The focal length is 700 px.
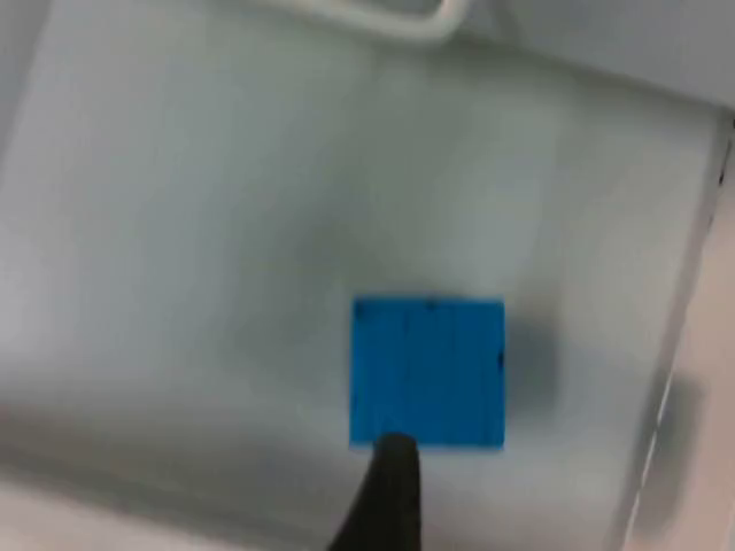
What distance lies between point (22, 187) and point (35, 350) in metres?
0.07

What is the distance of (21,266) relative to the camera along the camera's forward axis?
0.930ft

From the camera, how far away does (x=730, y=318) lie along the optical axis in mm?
291

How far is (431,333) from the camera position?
22.7cm

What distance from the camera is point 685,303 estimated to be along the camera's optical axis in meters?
0.29

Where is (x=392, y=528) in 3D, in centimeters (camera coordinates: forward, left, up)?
(8.7, -0.3, -2.9)

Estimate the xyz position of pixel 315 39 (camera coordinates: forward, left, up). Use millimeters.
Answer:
(281, 20, 102)

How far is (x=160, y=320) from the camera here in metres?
0.28

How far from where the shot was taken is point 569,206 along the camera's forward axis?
297mm

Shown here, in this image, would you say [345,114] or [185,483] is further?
[345,114]

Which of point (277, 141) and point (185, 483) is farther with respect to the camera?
point (277, 141)

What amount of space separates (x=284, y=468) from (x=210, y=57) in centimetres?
16.8

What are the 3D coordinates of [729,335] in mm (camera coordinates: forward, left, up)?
(290, -149, -16)

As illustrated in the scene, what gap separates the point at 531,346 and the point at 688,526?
92 mm

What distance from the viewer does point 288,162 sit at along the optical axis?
29.5cm

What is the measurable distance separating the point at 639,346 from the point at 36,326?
0.24 meters

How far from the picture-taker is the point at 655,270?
11.57 inches

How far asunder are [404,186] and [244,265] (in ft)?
0.25

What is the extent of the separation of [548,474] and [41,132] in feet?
0.82

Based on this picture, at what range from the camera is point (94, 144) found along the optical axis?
294 mm
